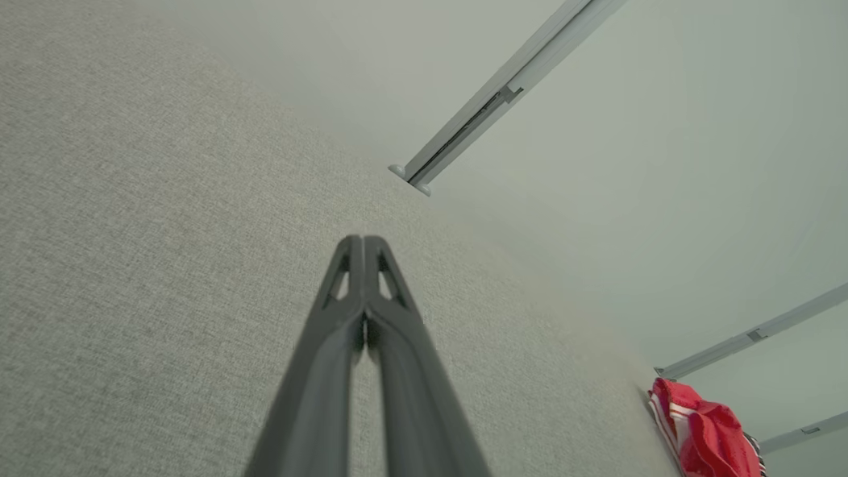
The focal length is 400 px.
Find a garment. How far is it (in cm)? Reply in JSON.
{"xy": [707, 435], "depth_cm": 43.9}
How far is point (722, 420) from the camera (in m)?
0.461
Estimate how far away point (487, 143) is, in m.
0.792
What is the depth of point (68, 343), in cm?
16.2
